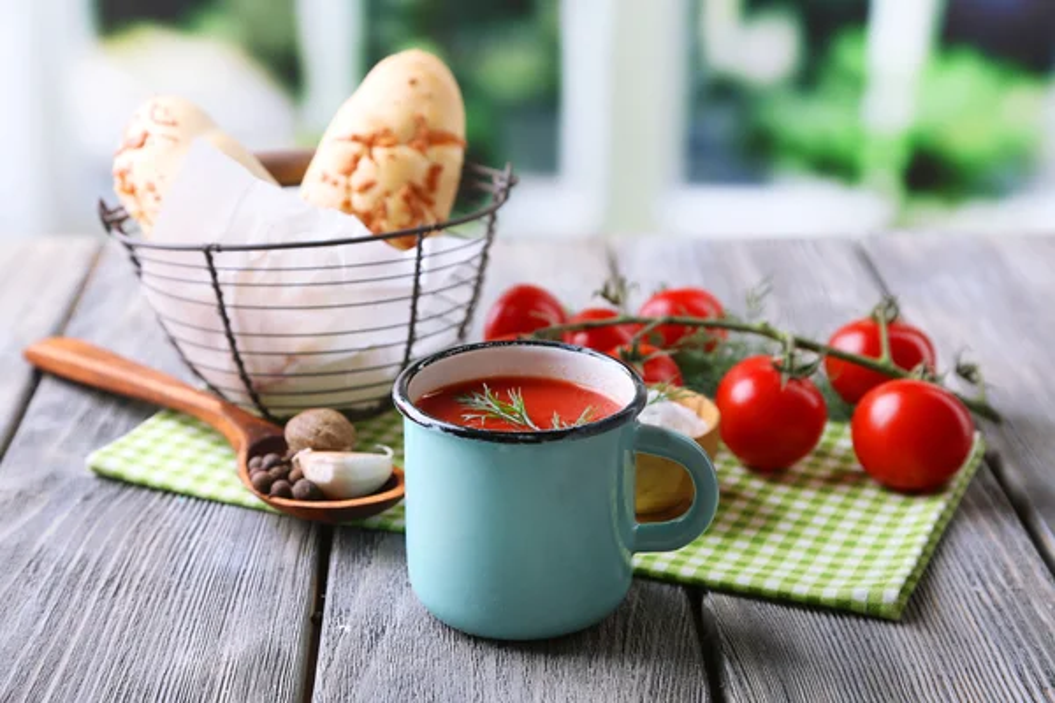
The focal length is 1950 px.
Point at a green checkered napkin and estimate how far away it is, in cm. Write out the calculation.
Pixel: (742, 545)
Opposite edges: (95, 454), (932, 545)
Span in pixels = sqrt((932 - 95)**2 + (545 - 454)**2) = 842 px
Actual span ~ 33.8 cm
Depth = focal length * actual span / span in pixels = 1950 * 33.8 / 842 = 78.3 cm
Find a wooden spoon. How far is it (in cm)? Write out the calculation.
Pixel: (206, 412)
Opposite edges: (41, 341), (382, 510)
Span in pixels = sqrt((382 - 41)**2 + (510 - 341)**2) = 381 px
Actual span ~ 17.1 cm
Depth = focal length * actual span / span in pixels = 1950 * 17.1 / 381 = 87.5 cm
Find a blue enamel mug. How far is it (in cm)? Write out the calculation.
Pixel: (533, 496)
Opposite edges: (407, 563), (674, 433)
Span in pixels = sqrt((674 - 407)**2 + (563 - 433)**2) = 297 px
Actual span ~ 10.5 cm
Depth = focal length * actual span / span in pixels = 1950 * 10.5 / 297 = 68.9 cm
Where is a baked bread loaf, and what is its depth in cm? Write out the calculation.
Pixel: (394, 148)
Opposite edges: (359, 218), (436, 58)
Span in pixels = sqrt((436 - 359)**2 + (218 - 58)**2) = 178 px
Actual span ~ 8.0 cm
Depth = focal length * actual span / span in pixels = 1950 * 8.0 / 178 = 87.6 cm
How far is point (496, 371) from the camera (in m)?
0.73
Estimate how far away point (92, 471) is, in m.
0.83
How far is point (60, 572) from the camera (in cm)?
74.8
